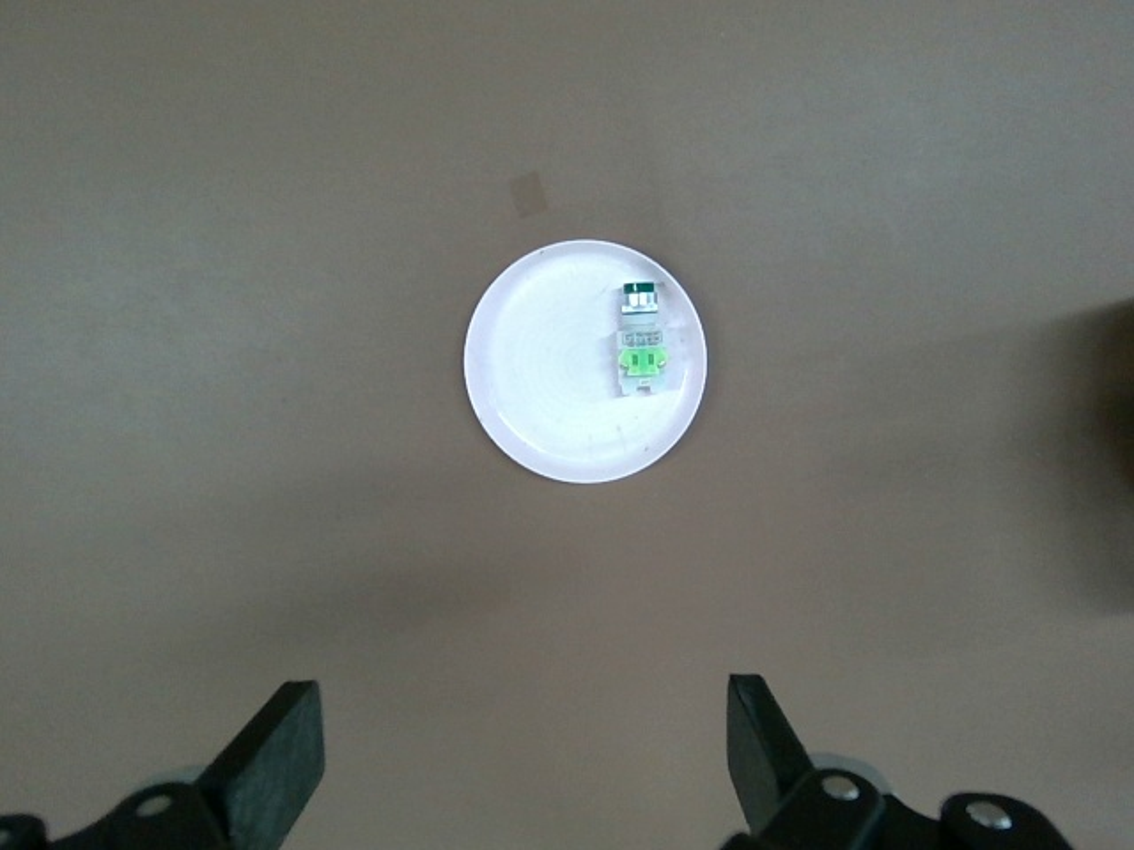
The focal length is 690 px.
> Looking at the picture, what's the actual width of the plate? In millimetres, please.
about 186 mm
